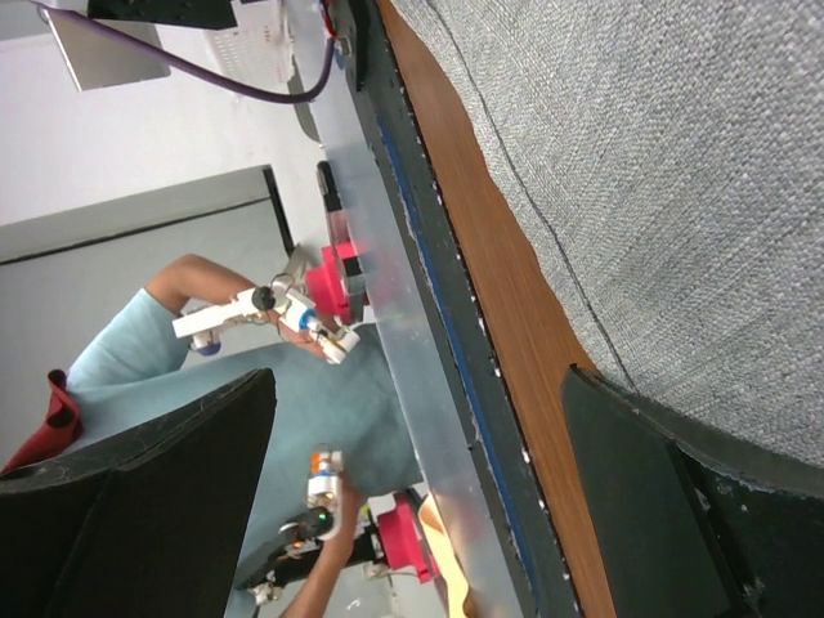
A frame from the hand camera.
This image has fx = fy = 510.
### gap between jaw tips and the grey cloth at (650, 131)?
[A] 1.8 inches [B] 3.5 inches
B

